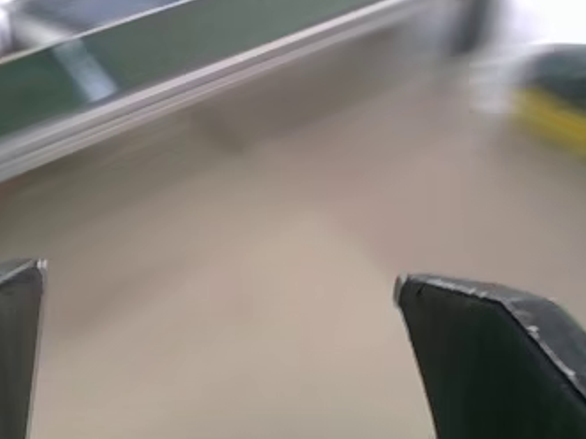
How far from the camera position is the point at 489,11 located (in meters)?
0.60

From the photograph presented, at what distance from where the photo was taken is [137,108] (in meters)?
0.41

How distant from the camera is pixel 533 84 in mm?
475

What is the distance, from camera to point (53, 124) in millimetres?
380

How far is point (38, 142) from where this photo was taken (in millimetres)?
374

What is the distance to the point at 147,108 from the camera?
0.42 metres

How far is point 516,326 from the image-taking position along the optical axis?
77 mm

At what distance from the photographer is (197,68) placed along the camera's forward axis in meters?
0.43
